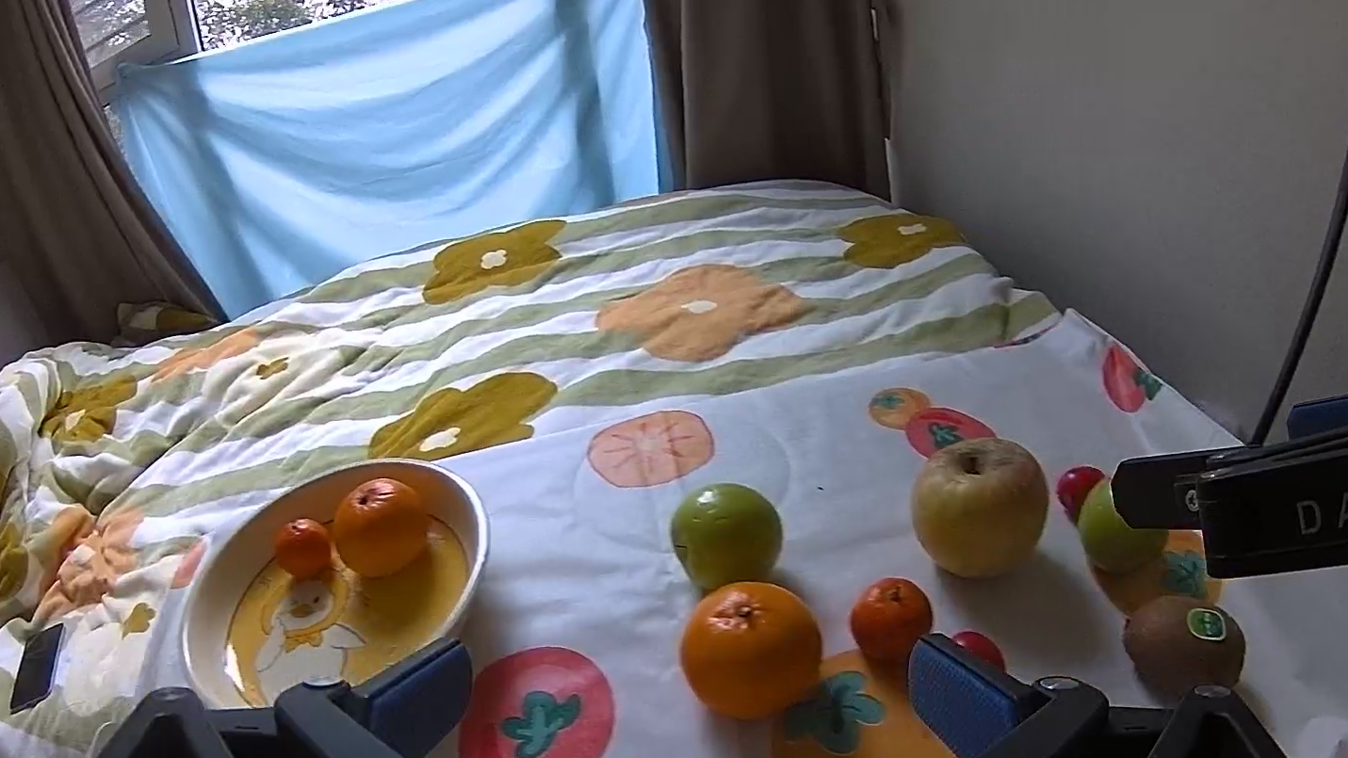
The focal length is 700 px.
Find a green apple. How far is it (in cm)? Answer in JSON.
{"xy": [726, 536], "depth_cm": 33.0}
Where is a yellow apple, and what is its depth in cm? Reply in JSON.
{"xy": [981, 506], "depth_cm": 30.7}
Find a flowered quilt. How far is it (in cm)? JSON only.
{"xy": [609, 303], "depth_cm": 102.8}
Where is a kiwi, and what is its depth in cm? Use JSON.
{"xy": [1182, 644], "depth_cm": 25.2}
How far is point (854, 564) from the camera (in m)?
0.358
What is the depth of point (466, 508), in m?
0.379
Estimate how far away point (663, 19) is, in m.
1.287
